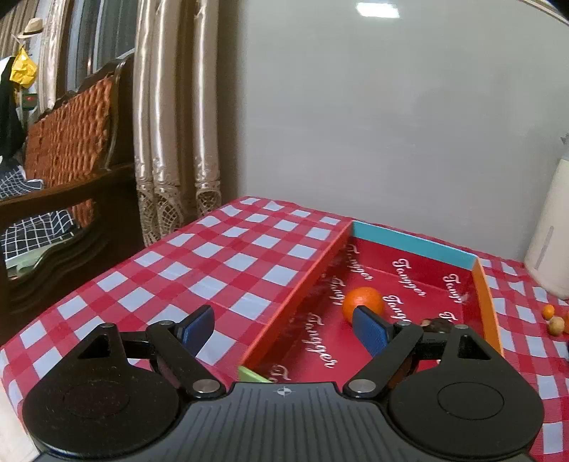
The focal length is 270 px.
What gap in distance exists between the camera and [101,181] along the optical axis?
52.0cm

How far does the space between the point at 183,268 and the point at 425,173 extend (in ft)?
1.425

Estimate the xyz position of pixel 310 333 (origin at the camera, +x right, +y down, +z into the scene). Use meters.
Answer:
(0.023, 0.079, 0.232)

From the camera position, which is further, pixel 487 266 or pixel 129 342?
pixel 487 266

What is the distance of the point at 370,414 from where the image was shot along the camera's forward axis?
50mm

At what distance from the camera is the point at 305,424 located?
0.048 metres

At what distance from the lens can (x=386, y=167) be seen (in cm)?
46.4

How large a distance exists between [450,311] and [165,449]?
0.307 m

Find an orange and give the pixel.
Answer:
[363, 302]

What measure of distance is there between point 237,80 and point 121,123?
32.9cm

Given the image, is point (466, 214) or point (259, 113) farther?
point (259, 113)

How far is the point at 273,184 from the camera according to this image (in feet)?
1.942

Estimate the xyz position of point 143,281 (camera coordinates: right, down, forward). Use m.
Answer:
(-0.168, 0.044, 0.284)

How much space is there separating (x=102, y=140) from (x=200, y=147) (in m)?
0.315

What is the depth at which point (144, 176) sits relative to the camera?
0.526 meters

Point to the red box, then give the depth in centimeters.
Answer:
(414, 245), 29.3 centimeters

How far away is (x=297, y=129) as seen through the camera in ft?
1.685

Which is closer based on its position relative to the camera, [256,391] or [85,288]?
[256,391]

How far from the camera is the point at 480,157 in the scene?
14.41 inches
